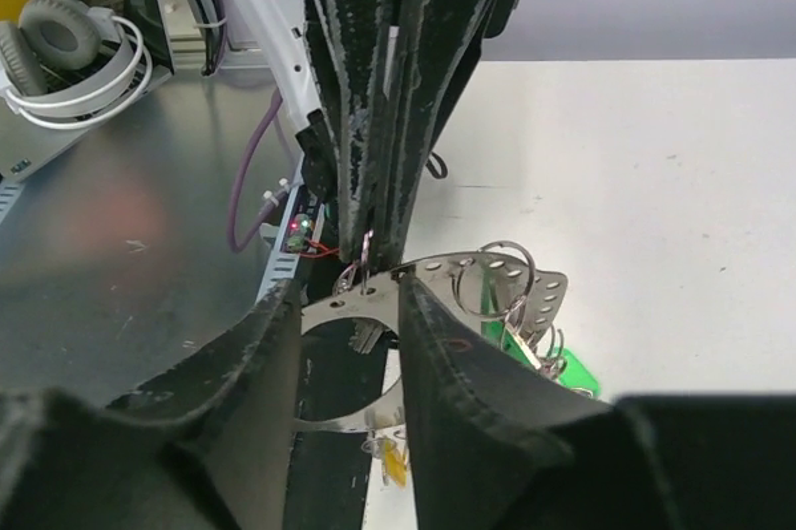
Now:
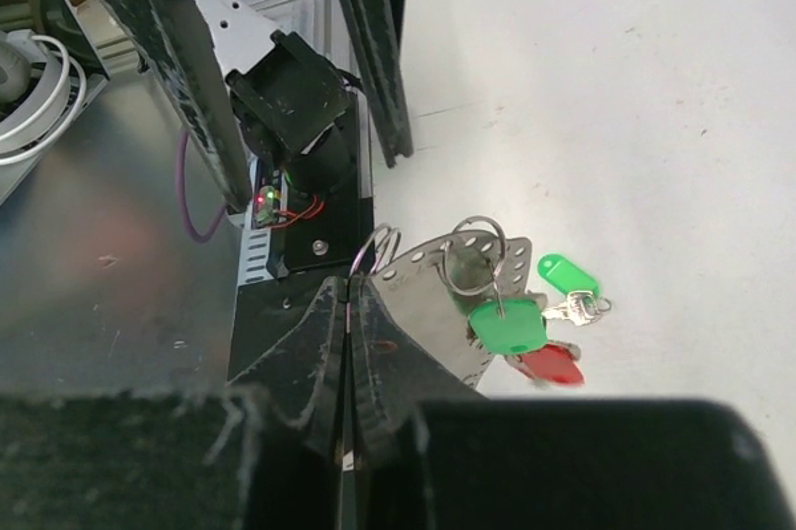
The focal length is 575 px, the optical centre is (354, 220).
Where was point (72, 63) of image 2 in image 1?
[144, 50]
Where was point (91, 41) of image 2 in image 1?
[167, 34]
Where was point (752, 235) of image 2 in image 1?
[750, 377]
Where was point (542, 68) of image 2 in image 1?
[585, 171]
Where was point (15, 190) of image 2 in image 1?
[59, 156]
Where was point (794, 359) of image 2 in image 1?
hidden
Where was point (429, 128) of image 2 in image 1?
[467, 199]
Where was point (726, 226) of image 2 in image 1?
[727, 362]
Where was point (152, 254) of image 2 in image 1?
[179, 250]
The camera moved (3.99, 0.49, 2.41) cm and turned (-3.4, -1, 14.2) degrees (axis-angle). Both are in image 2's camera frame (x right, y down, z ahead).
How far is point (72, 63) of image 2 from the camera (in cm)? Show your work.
Match in image 1: (144, 50)
Lens distortion: small
Without the rotation = (144, 50) rotated by (3.4, 1, -14.2) degrees = (112, 70)
Disparity in x = 112 - 72 = 40 px
Pixels from centre = 112 - 354 = -242 px
Depth = (focal length * move right - pixels from centre * move ahead) / disparity = (575 * 3.99 - (-242) * 2.41) / 40 = (2294.25 - (-583.22)) / 40 = 2877.47 / 40 = 71.9 cm
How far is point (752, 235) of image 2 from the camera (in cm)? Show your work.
Match in image 1: (750, 377)
Lens distortion: small
Without the rotation = (750, 377) rotated by (3.4, 1, -14.2) degrees = (784, 240)
Disparity in x = 784 - 752 = 32 px
Pixels from centre = 784 - 354 = 430 px
Depth = (focal length * move right - pixels from centre * move ahead) / disparity = (575 * 3.99 - 430 * 2.41) / 32 = (2294.25 - 1036.3) / 32 = 1257.95 / 32 = 39.3 cm
